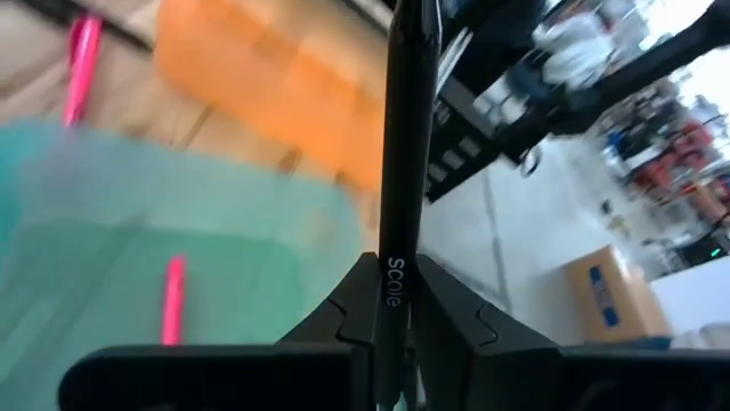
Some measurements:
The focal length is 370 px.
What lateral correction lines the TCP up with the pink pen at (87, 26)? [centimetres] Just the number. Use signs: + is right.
-22

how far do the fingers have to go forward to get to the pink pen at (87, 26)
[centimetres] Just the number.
20

